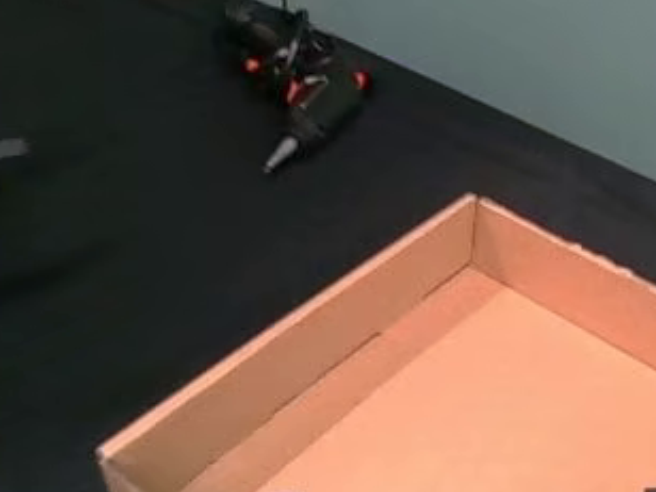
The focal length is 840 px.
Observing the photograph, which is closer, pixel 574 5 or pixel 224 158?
pixel 224 158

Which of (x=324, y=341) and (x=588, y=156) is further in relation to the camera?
(x=588, y=156)

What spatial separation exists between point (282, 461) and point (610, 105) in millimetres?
595

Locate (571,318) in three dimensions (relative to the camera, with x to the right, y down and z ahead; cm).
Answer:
(11.1, 3.3, 37.3)

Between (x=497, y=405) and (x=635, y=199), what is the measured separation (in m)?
0.175

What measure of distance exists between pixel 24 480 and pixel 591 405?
0.720 ft

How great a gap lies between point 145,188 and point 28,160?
0.241ft

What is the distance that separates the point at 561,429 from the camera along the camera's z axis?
32.7 centimetres

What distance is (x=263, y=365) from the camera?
0.319 m

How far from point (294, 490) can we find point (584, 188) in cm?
24.5

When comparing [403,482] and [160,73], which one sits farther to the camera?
[160,73]

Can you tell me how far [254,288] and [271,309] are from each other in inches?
0.68

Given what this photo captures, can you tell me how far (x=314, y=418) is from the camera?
335 millimetres

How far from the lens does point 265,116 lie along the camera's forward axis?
1.712 ft

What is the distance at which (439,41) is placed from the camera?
36.50 inches

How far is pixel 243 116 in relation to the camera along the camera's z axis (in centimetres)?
52.2

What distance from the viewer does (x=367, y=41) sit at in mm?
1018

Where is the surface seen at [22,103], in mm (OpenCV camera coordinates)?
(-187, -88, 534)

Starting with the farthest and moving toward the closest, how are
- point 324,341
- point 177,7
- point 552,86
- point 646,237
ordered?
1. point 552,86
2. point 177,7
3. point 646,237
4. point 324,341

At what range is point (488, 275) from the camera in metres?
0.400

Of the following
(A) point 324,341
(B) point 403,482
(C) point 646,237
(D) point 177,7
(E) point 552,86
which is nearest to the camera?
(B) point 403,482

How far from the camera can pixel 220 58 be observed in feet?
1.905

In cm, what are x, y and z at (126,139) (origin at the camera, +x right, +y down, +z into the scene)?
(-11.6, -6.2, 50.1)
